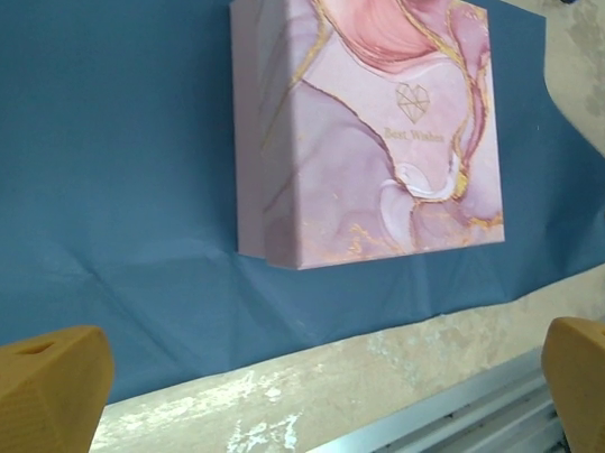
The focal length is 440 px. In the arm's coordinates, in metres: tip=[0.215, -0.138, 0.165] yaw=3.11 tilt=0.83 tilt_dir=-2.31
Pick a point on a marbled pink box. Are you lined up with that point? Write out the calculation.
Marbled pink box: at (366, 139)
Spot straight below the gripper: (145, 285)
Gap right in the picture ≈ 0.081 m
Gap up in the picture ≈ 0.072 m
Picture right, in the arm's axes = (cos(yaw), sin(yaw)) = (cos(3.11), sin(3.11)) = (-1.000, 0.032)
Picture up, in the arm's axes = (-sin(yaw), cos(yaw)) = (-0.032, -1.000)
Move = gap right × picture right + gap up × picture up = 0.081 × (-1.000, 0.032) + 0.072 × (-0.032, -1.000) = (-0.083, -0.069) m
New position = tip + move = (0.215, -0.138) + (-0.083, -0.069) = (0.132, -0.207) m
Distance to move = √((-0.083)² + (-0.069)²) = 0.108 m
Lined up (within 0.02 m)? 0.108 ≥ 0.02, so no
